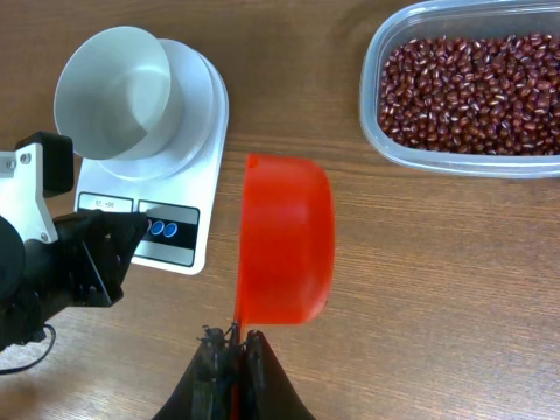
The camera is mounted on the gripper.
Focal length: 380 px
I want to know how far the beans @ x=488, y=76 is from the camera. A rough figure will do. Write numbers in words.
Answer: Twenty-eight centimetres
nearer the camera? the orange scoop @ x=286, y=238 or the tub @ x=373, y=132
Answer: The orange scoop
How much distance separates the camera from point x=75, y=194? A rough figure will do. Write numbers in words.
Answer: Forty centimetres
